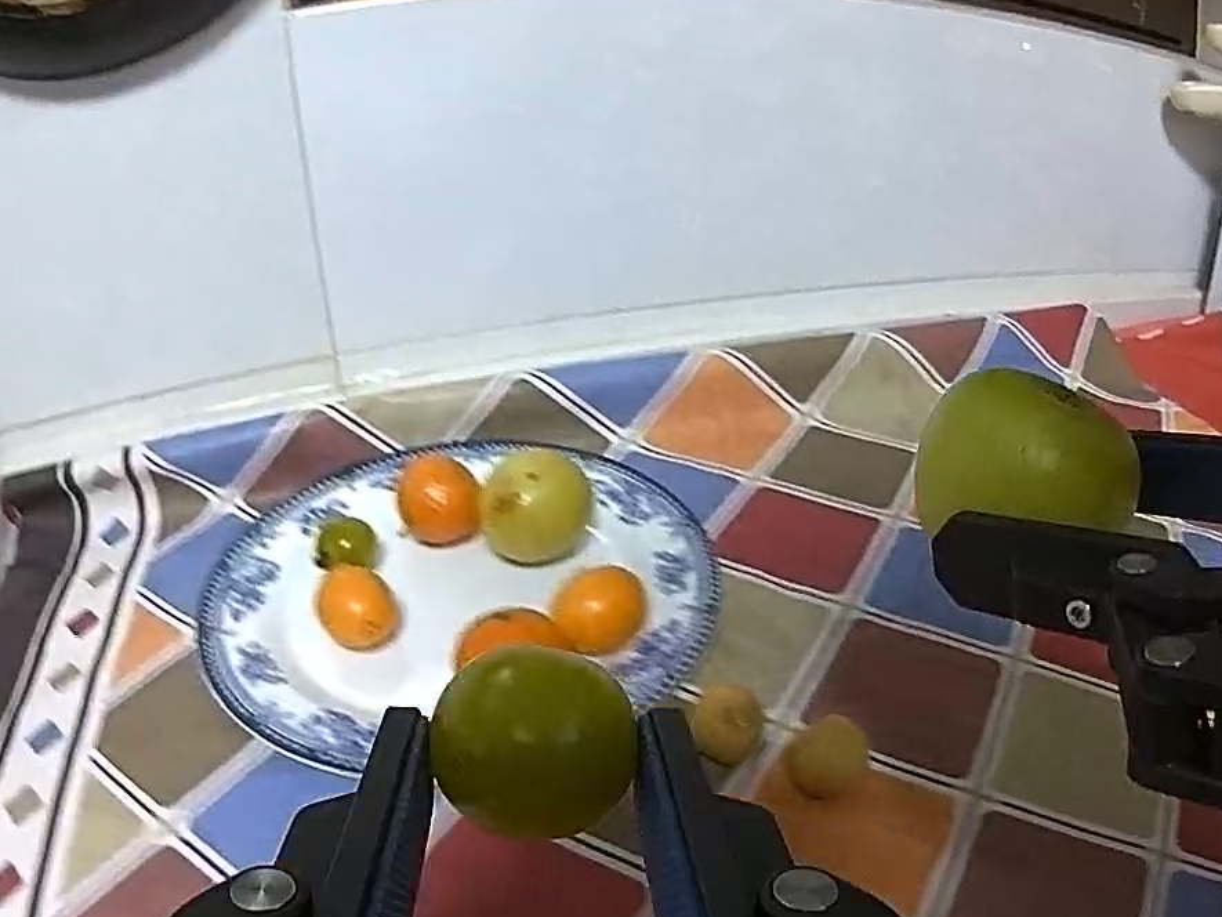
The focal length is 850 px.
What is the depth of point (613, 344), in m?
0.468
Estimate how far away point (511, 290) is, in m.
0.446
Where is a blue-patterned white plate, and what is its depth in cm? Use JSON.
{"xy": [315, 696], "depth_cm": 30.2}
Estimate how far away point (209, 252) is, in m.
0.393
